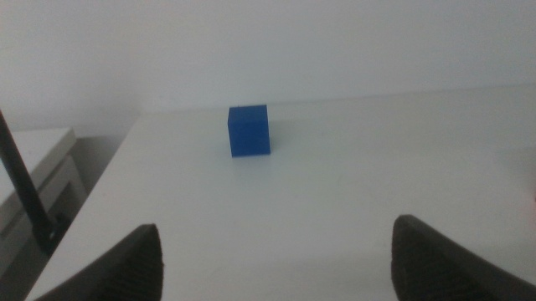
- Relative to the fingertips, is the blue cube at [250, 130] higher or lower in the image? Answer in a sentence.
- The blue cube at [250, 130] is higher in the image.
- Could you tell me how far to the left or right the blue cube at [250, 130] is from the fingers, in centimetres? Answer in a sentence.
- The left/right gap between the gripper fingers and the blue cube at [250, 130] measures 2.5 centimetres to the left.
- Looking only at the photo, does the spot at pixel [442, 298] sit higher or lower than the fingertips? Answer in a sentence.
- In the photo, the spot at pixel [442, 298] appears lower than the fingertips.
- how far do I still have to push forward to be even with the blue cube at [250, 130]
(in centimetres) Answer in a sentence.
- Ignoring sideways offset, the blue cube at [250, 130] is ahead of the fingertips along the gripper's axis by 35.1 centimetres.
